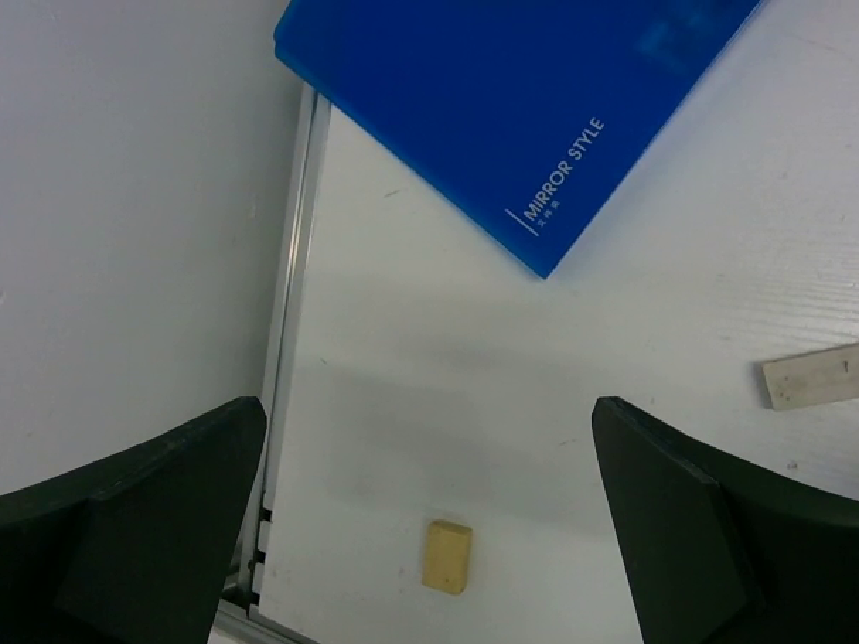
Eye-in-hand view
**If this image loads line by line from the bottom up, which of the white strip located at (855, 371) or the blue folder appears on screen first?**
the white strip

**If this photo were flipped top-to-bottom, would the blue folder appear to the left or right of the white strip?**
left

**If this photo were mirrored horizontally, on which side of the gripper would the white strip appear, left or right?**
left

